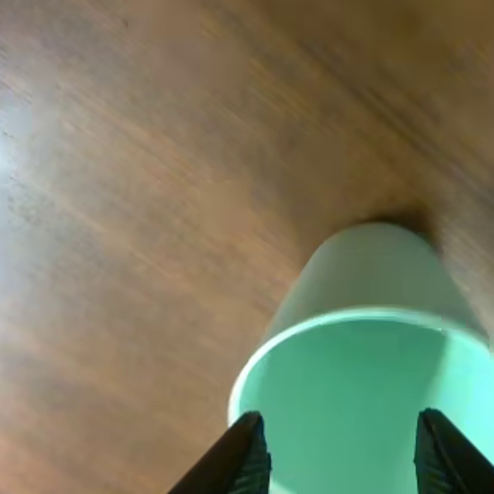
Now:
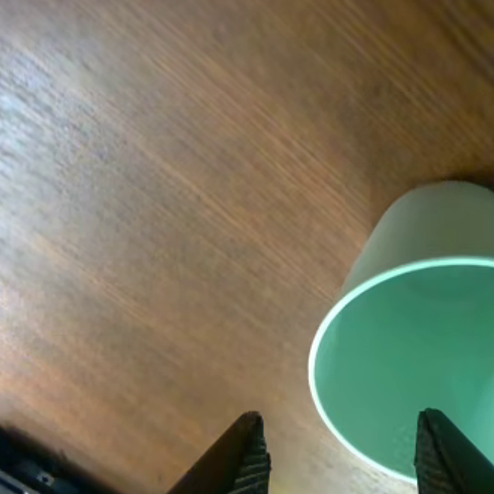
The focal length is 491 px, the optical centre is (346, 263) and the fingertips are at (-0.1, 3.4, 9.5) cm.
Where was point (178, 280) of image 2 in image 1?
[116, 335]
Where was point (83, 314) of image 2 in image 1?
[22, 375]
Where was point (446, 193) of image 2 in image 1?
[367, 235]
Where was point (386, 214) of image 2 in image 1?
[313, 257]
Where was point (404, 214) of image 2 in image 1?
[330, 258]
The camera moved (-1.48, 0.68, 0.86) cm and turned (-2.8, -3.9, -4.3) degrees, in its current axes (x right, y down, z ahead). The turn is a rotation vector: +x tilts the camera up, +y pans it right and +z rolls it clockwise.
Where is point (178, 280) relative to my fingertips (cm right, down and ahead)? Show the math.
In image 1: (116, 335)
Lens distortion: small
Without the rotation = (116, 335) rotated by (2.8, 3.9, 4.3) degrees = (153, 293)
Disparity in x = 153 − 178 = -25 px
Pixels from centre = 153 − 346 = -193 px
Depth = (focal length × move right − pixels from centre × move ahead) / disparity = (491 × (-1.48) − (-193) × 0.86) / (-25) = (-726.68 − (-165.98)) / (-25) = -560.7 / (-25) = 22.4 cm
Right of the camera = (x − centre x) × depth / focal length = (178 − 346) × 22.4 / 491 = -7.7 cm
Down from the camera = (y − centre y) × depth / focal length = (280 − 263) × 22.4 / 491 = 0.8 cm
From the fingertips = (right, down, depth) − fingertips = (-7.7, 0.8, 22.4) − (-0.1, 3.4, 9.5) = (-7.6, -2.6, 12.9) cm
Would the fingertips close on that exact spot? no
